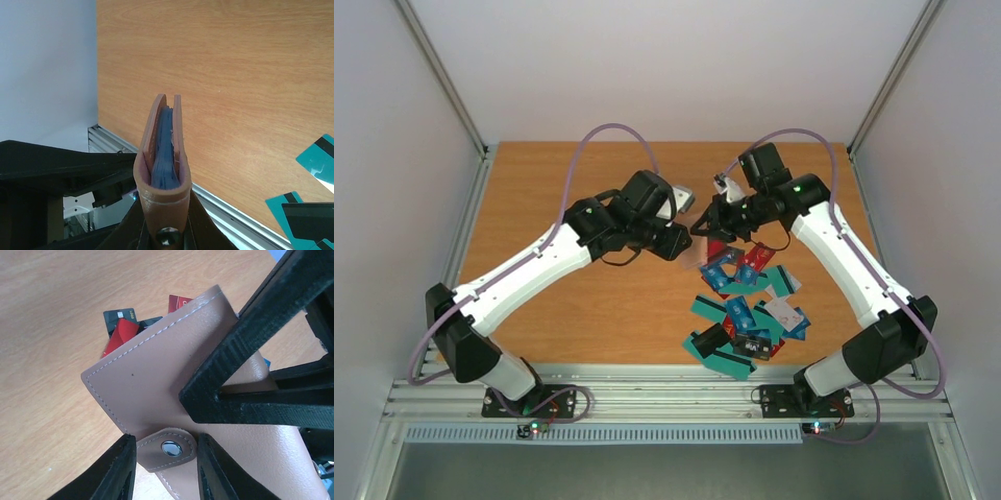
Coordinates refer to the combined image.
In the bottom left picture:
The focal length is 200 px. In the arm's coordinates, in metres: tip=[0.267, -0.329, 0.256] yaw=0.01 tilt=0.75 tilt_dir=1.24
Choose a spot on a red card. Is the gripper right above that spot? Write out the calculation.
Red card: at (120, 336)
Spot straight below the gripper: (167, 445)
Gap right in the picture ≈ -0.012 m
Gap up in the picture ≈ 0.157 m
Picture right, in the arm's axes = (cos(yaw), sin(yaw)) = (cos(0.01), sin(0.01)) = (1.000, 0.010)
Picture up, in the arm's axes = (-sin(yaw), cos(yaw)) = (-0.010, 1.000)
Move = gap right × picture right + gap up × picture up = -0.012 × (1.000, 0.010) + 0.157 × (-0.010, 1.000) = (-0.014, 0.157) m
New position = tip + move = (0.267, -0.329) + (-0.014, 0.157) = (0.253, -0.172) m
Distance to move = √((-0.014)² + 0.157²) = 0.158 m
Lined up (within 0.02 m)? 0.158 ≥ 0.02, so no
